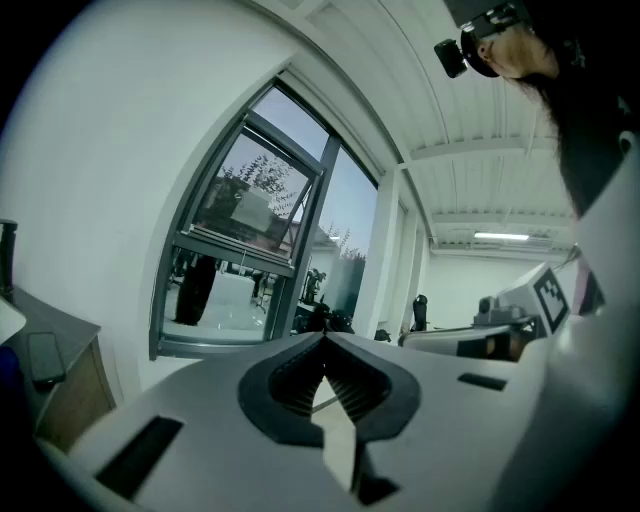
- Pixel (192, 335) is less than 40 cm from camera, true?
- No
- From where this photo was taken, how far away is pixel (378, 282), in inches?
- About 56.8 in
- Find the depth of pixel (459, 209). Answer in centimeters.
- About 211.2 cm
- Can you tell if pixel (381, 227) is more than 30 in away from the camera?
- Yes
